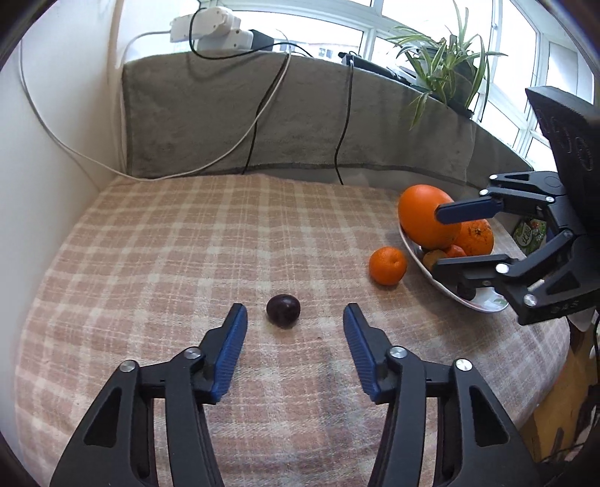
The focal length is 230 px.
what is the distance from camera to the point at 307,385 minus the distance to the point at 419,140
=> about -212 millimeters
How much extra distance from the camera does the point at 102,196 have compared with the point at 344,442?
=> about 141 millimeters
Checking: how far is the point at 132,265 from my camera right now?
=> about 177 millimeters
